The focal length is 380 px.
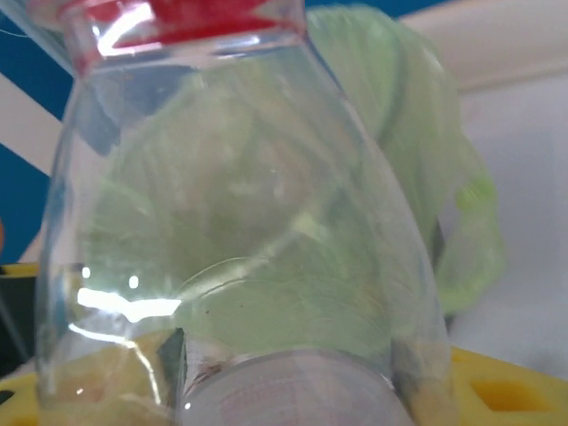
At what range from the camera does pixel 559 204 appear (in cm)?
39.6

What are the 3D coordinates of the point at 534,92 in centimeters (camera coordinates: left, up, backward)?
(-33.0, 15.9, -49.6)

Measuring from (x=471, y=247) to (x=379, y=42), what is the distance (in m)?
0.151

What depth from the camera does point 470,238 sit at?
0.800 feet

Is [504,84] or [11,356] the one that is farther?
[504,84]

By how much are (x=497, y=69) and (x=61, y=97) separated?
80.5 cm

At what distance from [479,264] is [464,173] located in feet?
0.198

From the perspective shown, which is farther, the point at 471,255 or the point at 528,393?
the point at 471,255

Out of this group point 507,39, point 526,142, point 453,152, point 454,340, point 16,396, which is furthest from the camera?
point 507,39

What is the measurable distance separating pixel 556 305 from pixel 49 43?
0.936 metres

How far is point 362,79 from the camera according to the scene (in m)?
0.301

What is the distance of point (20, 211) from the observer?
720 mm

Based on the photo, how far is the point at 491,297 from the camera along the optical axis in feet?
1.240

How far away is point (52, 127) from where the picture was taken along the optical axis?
0.773m

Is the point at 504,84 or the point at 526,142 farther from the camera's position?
the point at 504,84

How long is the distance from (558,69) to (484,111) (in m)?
0.104

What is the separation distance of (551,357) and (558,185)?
0.188m

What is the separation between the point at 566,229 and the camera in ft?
1.241

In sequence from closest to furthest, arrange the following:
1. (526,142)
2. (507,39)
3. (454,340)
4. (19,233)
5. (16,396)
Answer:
1. (16,396)
2. (454,340)
3. (526,142)
4. (507,39)
5. (19,233)

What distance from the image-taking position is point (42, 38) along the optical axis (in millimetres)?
751

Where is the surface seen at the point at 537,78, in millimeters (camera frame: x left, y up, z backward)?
(-342, 182, -507)

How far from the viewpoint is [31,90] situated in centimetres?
74.3

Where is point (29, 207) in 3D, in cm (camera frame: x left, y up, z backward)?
(49.0, 1.1, -73.2)
